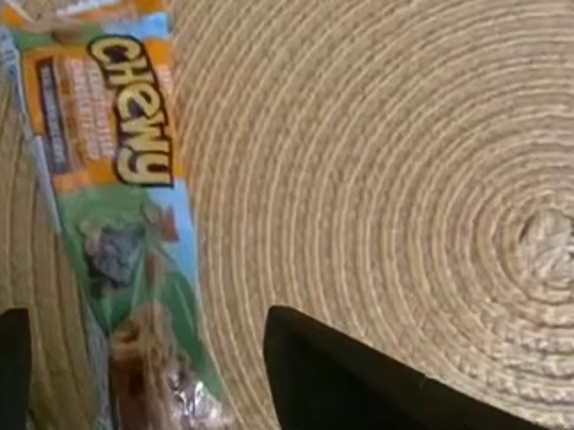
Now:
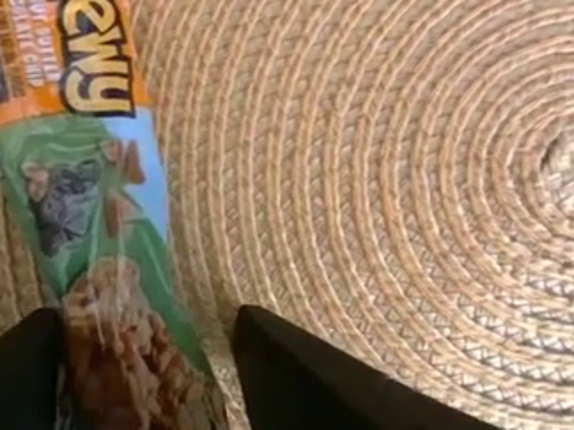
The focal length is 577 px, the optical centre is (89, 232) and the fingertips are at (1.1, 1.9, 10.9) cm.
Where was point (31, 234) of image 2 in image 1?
[83, 281]
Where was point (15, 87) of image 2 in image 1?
[76, 160]
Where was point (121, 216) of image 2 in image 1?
[158, 269]
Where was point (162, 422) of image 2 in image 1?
out of view
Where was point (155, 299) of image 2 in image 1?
[183, 339]
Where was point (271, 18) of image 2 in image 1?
[290, 102]
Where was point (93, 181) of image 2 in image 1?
[136, 240]
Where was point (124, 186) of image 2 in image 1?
[162, 244]
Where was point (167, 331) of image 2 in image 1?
[192, 366]
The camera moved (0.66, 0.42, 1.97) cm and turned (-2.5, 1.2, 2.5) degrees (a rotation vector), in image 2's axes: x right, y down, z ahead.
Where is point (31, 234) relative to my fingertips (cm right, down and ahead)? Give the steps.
Match in image 1: (83, 281)
Lens distortion: small
Without the rotation = (83, 281) rotated by (2.5, -1.2, -2.5) degrees = (73, 256)
Shift in x = 73 − 31 = 42 px
Pixels from centre = 73 − 89 = -16 px
Depth = (focal length × move right − pixels from centre × move ahead) ÷ shift = (577 × 0.66 − (-16) × 1.97) ÷ 42 = (380.82 − (-31.52)) ÷ 42 = 412.34 ÷ 42 = 9.8 cm
Right of the camera = (x − centre x) × depth ÷ focal length = (31 − 89) × 9.8 ÷ 577 = -1.0 cm
Down from the camera = (y − centre y) × depth ÷ focal length = (234 − 232) × 9.8 ÷ 577 = 0.0 cm
From the fingertips = (right, down, depth) − fingertips = (-1.0, 0.0, 9.8) − (1.1, 1.9, 10.9) = (-2.1, -1.9, -1.1) cm
Is that point where the fingertips would close? no
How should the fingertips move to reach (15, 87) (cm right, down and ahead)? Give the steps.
Match in image 1: (76, 160)
Lens distortion: small
Without the rotation = (76, 160) rotated by (2.5, -1.2, -2.5) degrees = (60, 135)
Shift in y = 135 − 87 = 48 px
Pixels from centre = 135 − 232 = -97 px
Depth = (focal length × move down − pixels from centre × move ahead) ÷ shift = (577 × 0.42 − (-97) × 1.97) ÷ 48 = (242.34 − (-191.09)) ÷ 48 = 433.43 ÷ 48 = 9.0 cm
Right of the camera = (x − centre x) × depth ÷ focal length = (15 − 89) × 9.0 ÷ 577 = -1.2 cm
Down from the camera = (y − centre y) × depth ÷ focal length = (87 − 232) × 9.0 ÷ 577 = -2.3 cm
From the fingertips = (right, down, depth) − fingertips = (-1.2, -2.3, 9.0) − (1.1, 1.9, 10.9) = (-2.3, -4.2, -1.9) cm
Is that point where the fingertips would close? no
